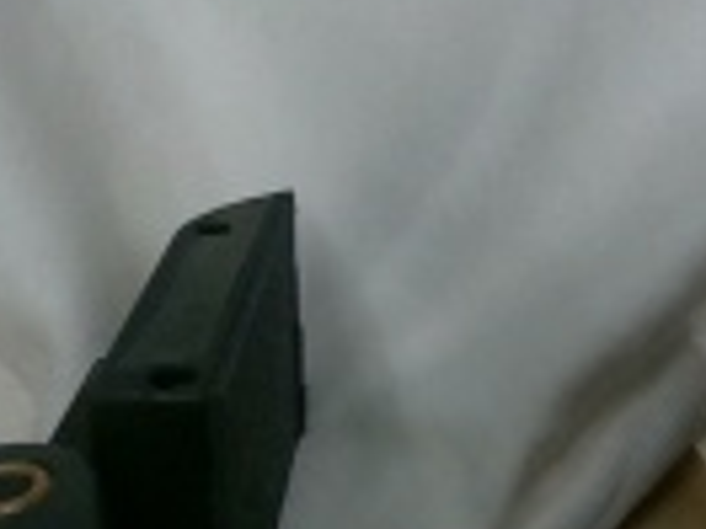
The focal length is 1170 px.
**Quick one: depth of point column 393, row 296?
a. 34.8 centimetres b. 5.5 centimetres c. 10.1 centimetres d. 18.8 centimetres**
c

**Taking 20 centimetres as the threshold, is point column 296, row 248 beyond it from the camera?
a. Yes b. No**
b

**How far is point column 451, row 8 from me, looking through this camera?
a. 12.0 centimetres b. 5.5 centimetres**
a

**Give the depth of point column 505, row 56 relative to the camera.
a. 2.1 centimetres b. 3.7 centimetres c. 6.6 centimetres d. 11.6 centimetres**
d

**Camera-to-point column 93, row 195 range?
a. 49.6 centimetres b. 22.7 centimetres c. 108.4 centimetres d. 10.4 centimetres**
d

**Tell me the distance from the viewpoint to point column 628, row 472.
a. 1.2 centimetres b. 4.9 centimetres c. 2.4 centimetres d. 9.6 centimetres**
d

